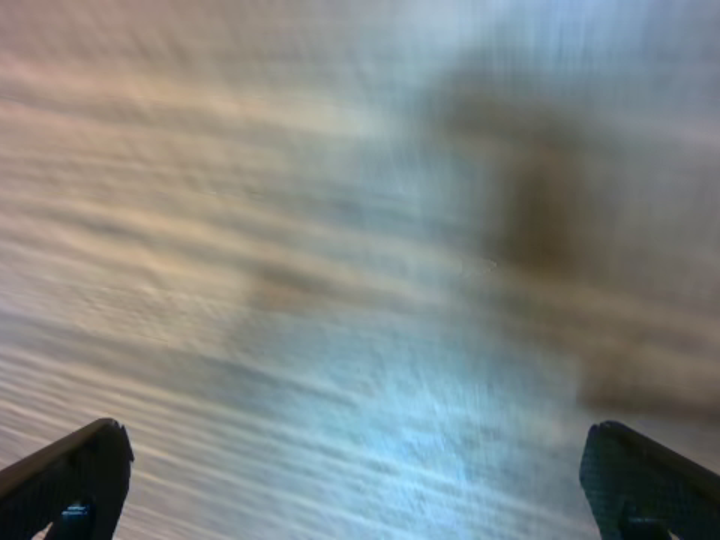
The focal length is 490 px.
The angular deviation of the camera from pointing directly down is 20 degrees.
